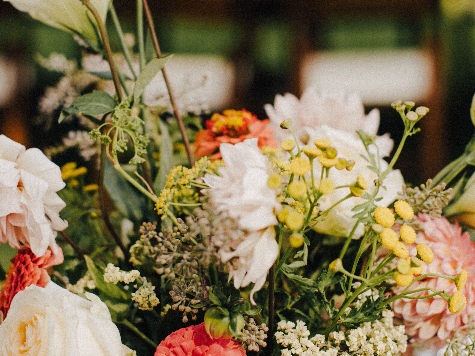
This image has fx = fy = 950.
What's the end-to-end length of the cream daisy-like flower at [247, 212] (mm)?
around 85 mm

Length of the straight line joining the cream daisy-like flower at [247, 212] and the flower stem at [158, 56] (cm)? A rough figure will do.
around 13 cm

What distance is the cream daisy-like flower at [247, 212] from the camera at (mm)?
around 531 mm

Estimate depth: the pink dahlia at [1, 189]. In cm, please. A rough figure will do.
around 55 cm

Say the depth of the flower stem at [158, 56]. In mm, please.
around 597 mm

